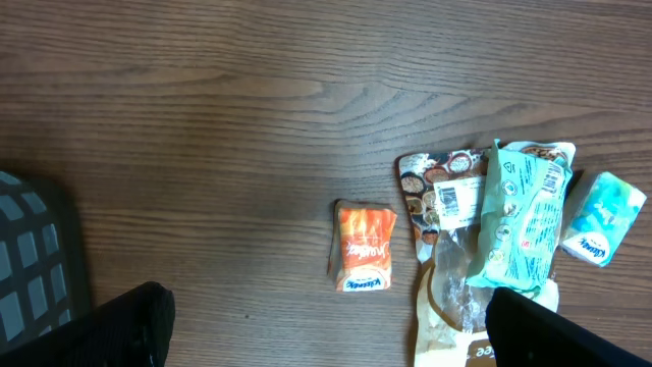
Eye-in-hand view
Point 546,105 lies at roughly 12 inches from the camera.
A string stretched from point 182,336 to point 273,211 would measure 6 inches.
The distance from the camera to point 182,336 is 12 inches.
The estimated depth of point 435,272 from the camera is 11 inches.
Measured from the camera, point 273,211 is 12 inches away.
